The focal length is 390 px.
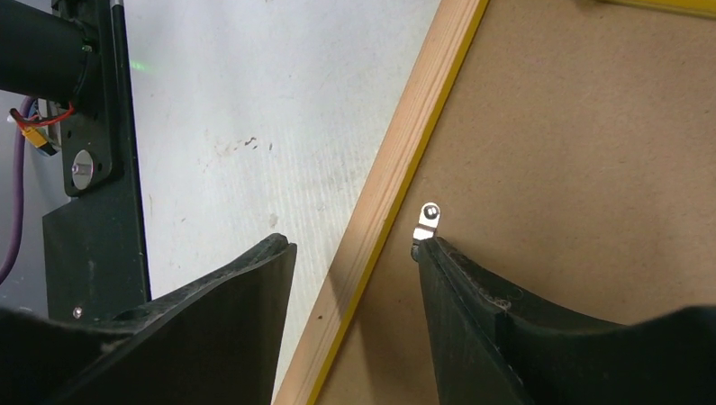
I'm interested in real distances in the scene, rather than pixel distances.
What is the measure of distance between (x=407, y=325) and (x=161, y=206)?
189 mm

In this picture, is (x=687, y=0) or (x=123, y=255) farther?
(x=123, y=255)

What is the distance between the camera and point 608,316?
12.3cm

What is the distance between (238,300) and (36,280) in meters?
0.362

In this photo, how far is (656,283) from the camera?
4.62 inches

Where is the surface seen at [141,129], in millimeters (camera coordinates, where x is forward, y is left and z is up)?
(278, 155, 52)

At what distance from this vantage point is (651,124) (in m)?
0.120

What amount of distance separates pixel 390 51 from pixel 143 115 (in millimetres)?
196

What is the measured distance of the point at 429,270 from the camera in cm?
13.2

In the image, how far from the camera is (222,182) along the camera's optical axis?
0.232m

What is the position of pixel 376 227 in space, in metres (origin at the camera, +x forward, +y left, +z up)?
(0.157, -0.007, -0.010)

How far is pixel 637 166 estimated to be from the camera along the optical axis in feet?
0.397

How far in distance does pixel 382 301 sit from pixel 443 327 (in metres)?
0.055

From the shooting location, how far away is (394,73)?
177 mm

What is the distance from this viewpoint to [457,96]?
15.2 centimetres

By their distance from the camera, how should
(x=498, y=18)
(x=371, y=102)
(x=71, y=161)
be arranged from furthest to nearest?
1. (x=71, y=161)
2. (x=371, y=102)
3. (x=498, y=18)

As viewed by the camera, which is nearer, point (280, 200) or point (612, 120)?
point (612, 120)

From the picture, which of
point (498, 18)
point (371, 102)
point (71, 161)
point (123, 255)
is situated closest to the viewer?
point (498, 18)

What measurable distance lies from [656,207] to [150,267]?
27.6 cm

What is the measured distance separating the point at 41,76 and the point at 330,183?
0.239 m

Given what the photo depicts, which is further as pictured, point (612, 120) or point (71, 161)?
point (71, 161)

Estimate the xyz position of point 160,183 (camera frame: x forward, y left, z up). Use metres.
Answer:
(0.263, 0.133, 0.013)

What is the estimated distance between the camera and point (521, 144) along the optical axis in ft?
0.456
